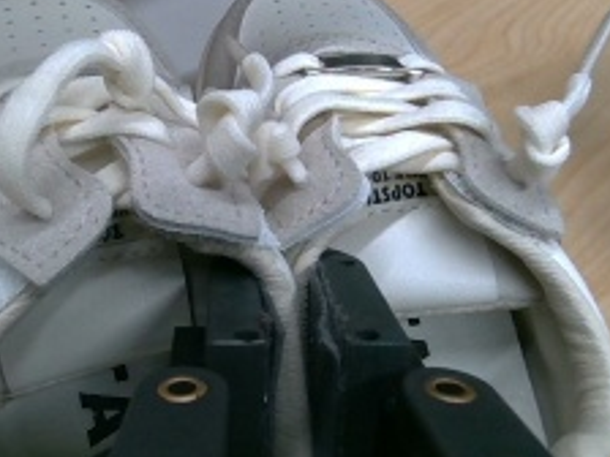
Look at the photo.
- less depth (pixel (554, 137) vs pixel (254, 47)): pixel (554, 137)
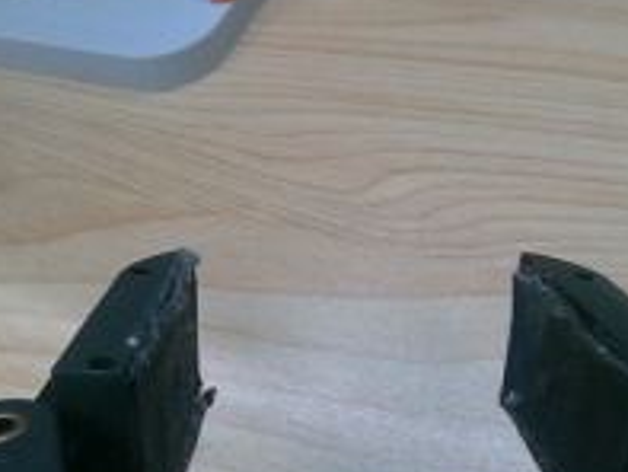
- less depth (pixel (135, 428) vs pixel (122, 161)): pixel (135, 428)
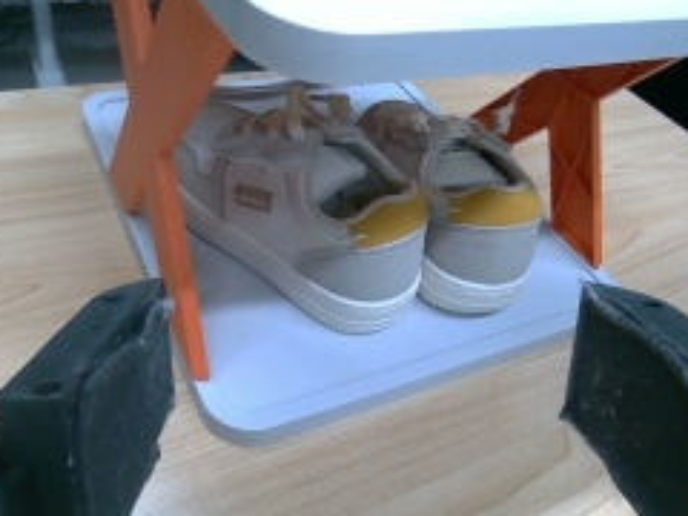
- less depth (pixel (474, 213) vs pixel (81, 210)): pixel (474, 213)
